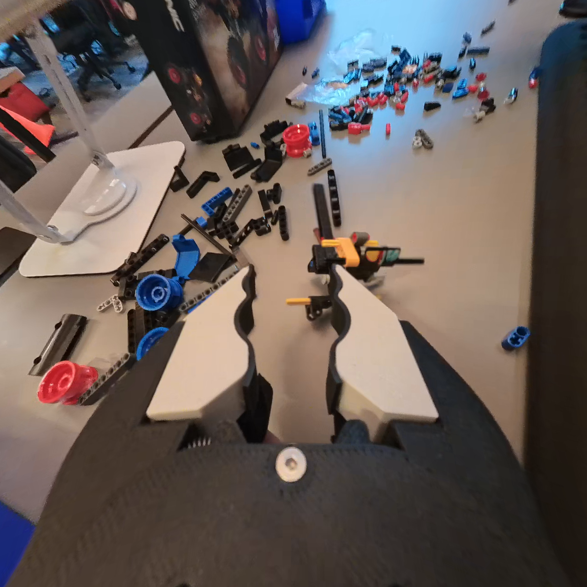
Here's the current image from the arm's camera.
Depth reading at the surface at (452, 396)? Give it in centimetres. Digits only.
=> 6.6
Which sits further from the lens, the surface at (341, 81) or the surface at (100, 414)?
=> surface at (341, 81)
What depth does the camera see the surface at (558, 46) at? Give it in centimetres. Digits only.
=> 25.6
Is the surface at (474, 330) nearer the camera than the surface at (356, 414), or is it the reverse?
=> surface at (356, 414)
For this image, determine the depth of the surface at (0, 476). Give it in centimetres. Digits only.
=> 18.2
